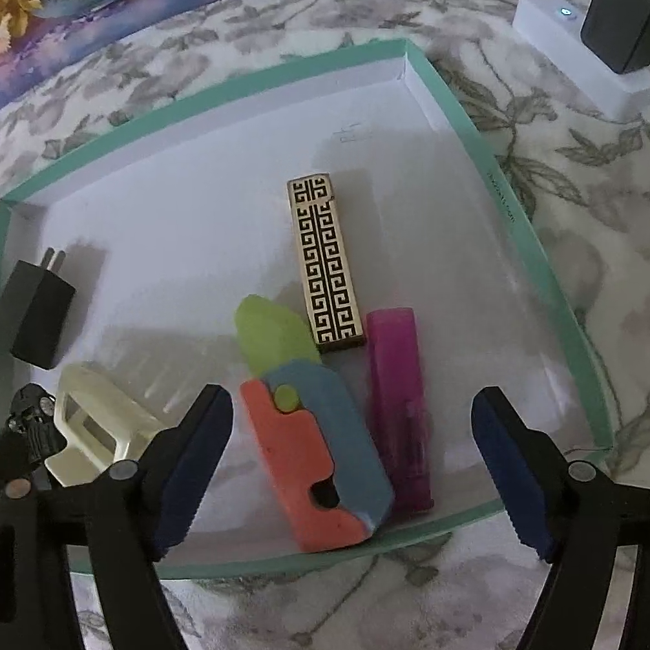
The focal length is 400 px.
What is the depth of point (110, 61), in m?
0.283
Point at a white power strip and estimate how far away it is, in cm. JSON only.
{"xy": [547, 22], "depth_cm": 21.0}
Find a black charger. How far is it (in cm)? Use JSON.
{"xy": [630, 16], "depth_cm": 14.5}
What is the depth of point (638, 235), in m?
0.173
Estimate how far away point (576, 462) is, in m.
0.072
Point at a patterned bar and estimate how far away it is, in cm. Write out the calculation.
Pixel: (328, 290)
Endpoints: (301, 267), (345, 257)
Span in the image = √((345 - 301)² + (267 - 257)²) = 45 px
True span ≈ 1.9 cm
Distance = focal length × true span / span in the image = 400 × 1.9 / 45 = 16.9 cm
